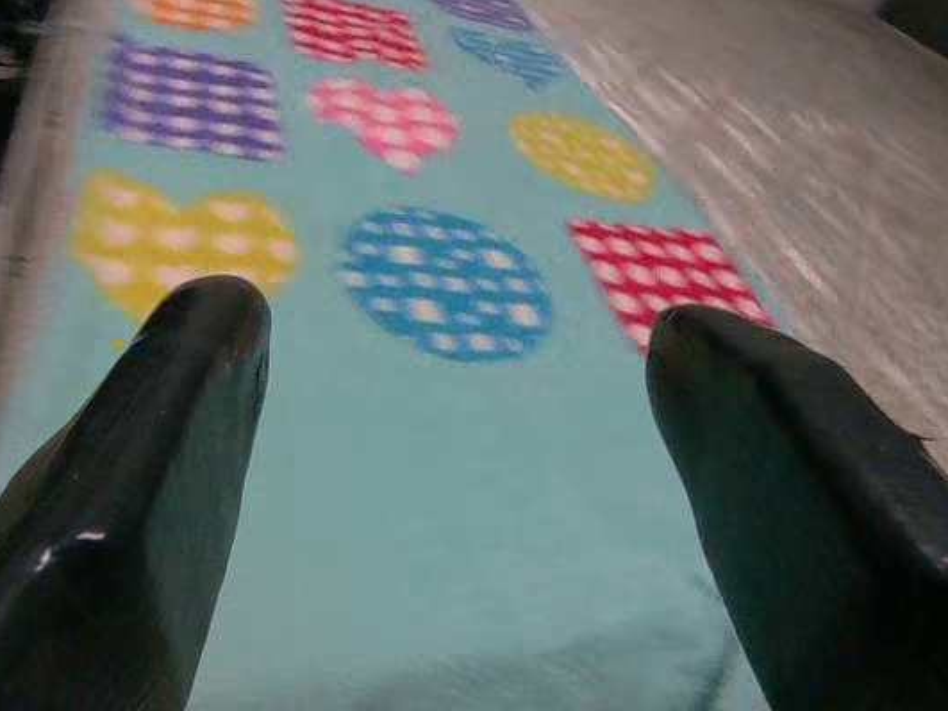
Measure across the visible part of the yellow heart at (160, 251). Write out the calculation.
Physical size ≈ 11.2 cm
Edges: (71, 237), (292, 272)
Size in the image = √((292 - 71)² + (272 - 237)²) = 224 px
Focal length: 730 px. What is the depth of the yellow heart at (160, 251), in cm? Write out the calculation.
Distance = focal length · physical size / size in the image = 730 · 11.2 / 224 = 36.5 cm
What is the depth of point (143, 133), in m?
0.450
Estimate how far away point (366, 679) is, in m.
0.253
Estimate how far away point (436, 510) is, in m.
0.311
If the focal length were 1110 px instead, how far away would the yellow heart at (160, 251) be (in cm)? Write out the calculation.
Distance = focal length · physical size / size in the image = 1110 · 11.2 / 224 = 55.5 cm
